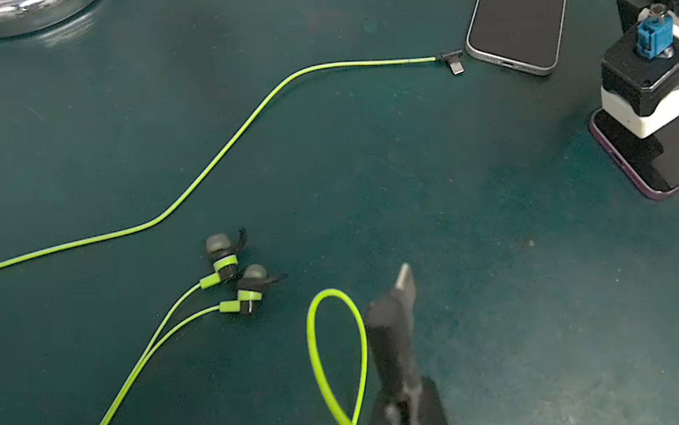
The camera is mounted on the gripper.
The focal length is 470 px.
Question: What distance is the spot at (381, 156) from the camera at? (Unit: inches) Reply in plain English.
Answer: The estimated depth of the spot at (381, 156) from the camera is 12.0 in.

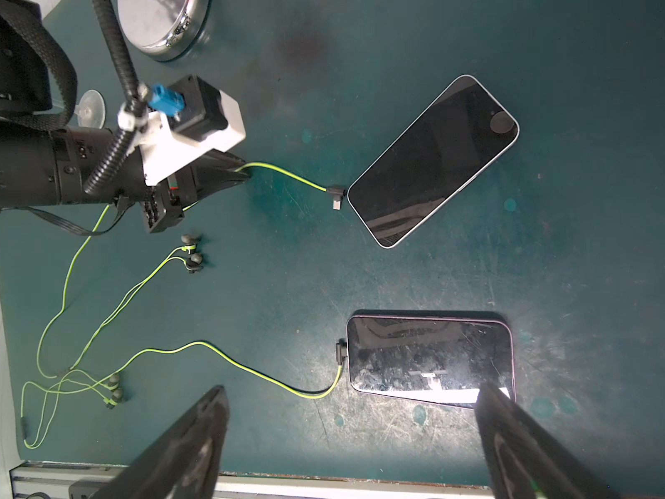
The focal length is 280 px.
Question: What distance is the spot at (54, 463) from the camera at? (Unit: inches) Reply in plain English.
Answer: The estimated depth of the spot at (54, 463) from the camera is 21.4 in.

